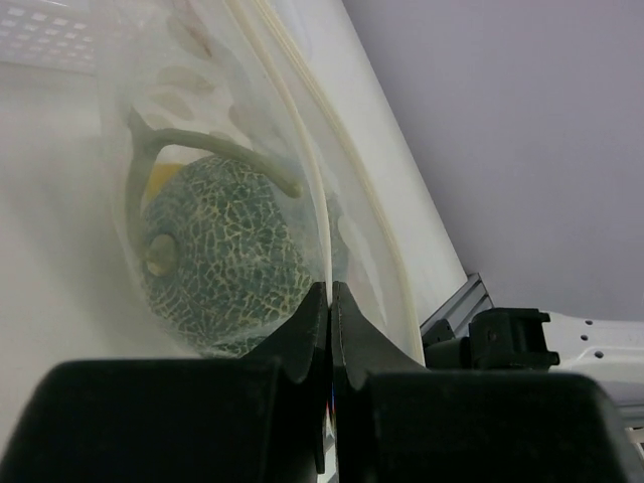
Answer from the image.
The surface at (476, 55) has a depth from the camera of 0.654 m.
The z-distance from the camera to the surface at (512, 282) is 0.704 m.
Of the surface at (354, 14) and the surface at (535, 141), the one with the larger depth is the surface at (354, 14).
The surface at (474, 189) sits 0.702 m from the camera.
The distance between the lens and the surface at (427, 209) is 0.685 m.
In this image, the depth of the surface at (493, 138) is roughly 0.667 m.
